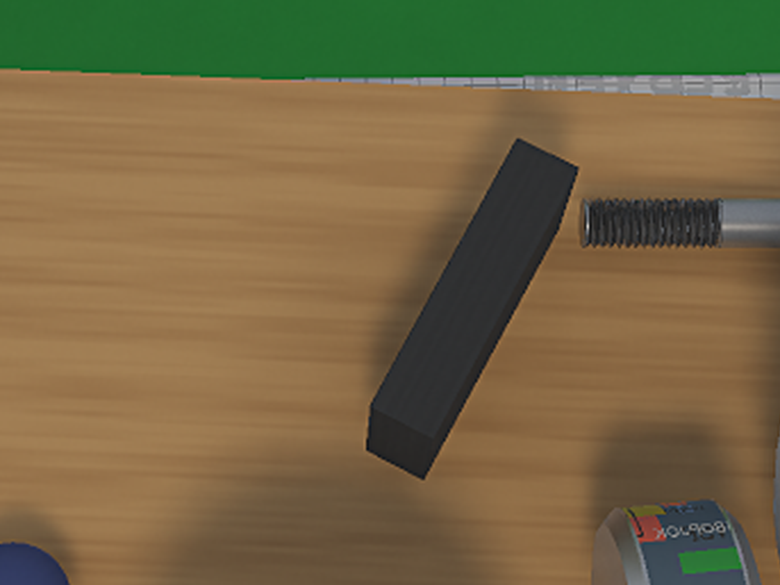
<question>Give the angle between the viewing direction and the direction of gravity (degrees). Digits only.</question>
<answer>18</answer>
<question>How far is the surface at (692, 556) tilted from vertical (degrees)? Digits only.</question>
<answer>60</answer>
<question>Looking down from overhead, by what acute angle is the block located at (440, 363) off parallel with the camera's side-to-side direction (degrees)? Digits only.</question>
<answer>62</answer>
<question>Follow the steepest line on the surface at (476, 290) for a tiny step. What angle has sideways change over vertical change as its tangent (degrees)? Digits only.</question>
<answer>90</answer>
